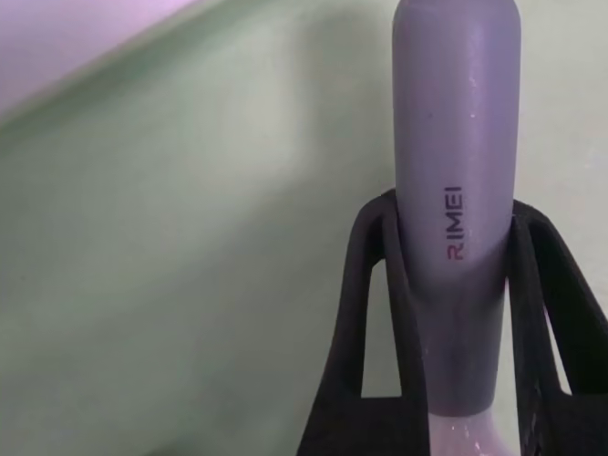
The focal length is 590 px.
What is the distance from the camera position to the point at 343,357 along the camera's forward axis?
0.317ft

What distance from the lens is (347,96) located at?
15.7cm

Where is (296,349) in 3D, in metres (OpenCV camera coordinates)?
(-0.001, 0.033, 0.163)

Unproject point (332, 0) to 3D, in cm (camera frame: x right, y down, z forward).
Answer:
(0.8, -6.0, 15.6)

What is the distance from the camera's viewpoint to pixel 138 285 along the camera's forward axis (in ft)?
0.552

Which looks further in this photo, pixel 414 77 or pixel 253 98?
pixel 253 98

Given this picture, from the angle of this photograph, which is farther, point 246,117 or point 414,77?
point 246,117

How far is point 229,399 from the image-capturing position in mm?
166

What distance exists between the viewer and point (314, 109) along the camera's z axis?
15.8 cm

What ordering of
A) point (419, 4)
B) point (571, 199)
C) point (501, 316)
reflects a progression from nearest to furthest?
point (419, 4)
point (501, 316)
point (571, 199)

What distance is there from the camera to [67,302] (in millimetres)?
172

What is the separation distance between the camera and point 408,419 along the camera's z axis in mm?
84

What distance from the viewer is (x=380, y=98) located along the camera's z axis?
15.6cm

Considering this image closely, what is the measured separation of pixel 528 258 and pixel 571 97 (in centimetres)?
6.2

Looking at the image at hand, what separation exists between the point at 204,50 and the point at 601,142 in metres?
0.108

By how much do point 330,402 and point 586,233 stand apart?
0.096 metres

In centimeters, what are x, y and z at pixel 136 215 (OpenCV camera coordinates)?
(-4.4, -0.3, 16.7)

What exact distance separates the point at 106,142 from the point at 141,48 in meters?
0.026

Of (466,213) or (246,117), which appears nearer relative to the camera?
(466,213)

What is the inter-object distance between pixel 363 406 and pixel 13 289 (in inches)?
4.80

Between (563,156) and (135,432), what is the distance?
0.457 feet

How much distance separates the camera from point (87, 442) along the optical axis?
0.173 metres

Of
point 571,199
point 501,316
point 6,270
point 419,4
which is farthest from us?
point 6,270
